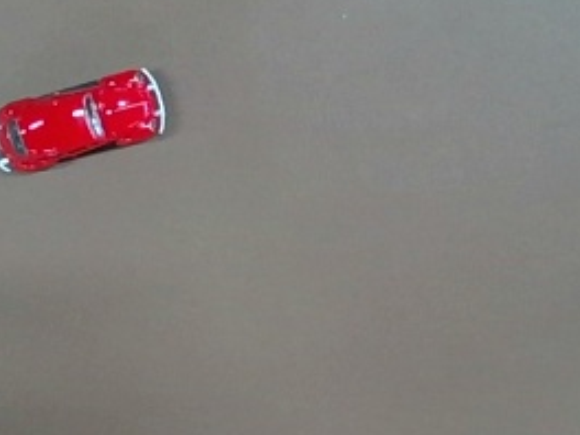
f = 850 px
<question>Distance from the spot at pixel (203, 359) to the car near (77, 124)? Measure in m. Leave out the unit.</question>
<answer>0.182</answer>
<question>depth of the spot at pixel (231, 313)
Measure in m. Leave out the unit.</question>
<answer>0.587</answer>
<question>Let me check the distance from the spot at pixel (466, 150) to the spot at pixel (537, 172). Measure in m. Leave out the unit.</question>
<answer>0.050</answer>
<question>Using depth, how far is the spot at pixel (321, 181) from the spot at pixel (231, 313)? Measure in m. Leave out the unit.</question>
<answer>0.109</answer>
